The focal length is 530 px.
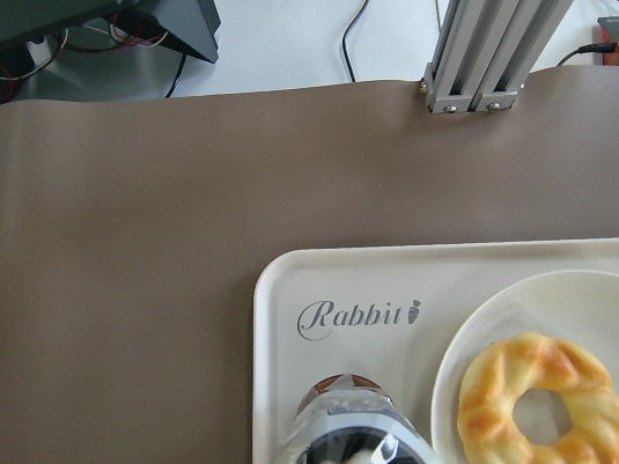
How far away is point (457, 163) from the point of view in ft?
1.322

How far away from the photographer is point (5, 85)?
53.9 cm

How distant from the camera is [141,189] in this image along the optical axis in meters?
0.416

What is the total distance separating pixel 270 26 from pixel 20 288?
358mm

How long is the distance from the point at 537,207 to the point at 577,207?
0.029 meters

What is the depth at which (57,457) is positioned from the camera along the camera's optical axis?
36.8cm

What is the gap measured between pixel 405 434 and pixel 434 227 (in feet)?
0.643

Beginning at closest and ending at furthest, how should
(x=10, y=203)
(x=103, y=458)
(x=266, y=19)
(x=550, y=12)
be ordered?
1. (x=550, y=12)
2. (x=103, y=458)
3. (x=10, y=203)
4. (x=266, y=19)

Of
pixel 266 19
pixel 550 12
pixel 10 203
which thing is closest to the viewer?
pixel 550 12

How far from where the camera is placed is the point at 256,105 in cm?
42.8

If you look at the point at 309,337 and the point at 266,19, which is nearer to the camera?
the point at 309,337

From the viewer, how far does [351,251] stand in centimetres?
38.2

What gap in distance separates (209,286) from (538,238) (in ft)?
0.789

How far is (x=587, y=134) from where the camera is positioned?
0.402 m

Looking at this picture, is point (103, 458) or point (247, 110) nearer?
point (103, 458)

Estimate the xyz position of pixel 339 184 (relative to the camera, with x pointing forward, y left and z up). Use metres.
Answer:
(0.406, -0.023, 0.036)

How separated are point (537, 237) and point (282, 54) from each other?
0.323 metres

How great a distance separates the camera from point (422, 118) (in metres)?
0.414

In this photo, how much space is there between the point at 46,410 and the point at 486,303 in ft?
1.019

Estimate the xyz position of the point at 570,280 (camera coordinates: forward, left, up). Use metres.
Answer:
(0.351, -0.173, -0.032)

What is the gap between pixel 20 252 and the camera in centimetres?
40.8

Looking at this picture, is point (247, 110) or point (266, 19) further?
point (266, 19)

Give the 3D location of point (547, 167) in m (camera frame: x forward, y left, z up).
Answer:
(0.398, -0.178, 0.048)
